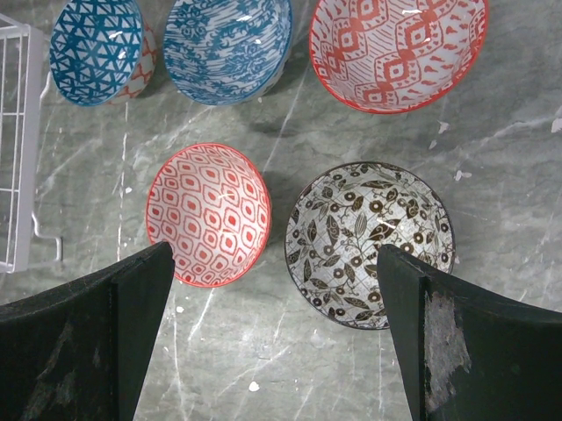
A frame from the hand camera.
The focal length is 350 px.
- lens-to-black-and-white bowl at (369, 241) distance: 0.29 m
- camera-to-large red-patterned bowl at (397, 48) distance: 0.28 m
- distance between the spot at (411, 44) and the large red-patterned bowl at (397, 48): 0.01 m
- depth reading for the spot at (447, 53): 0.26 m
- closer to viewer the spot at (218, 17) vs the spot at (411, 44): the spot at (411, 44)
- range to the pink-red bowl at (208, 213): 0.33 m
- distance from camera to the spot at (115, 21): 0.36 m
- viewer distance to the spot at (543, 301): 0.25 m
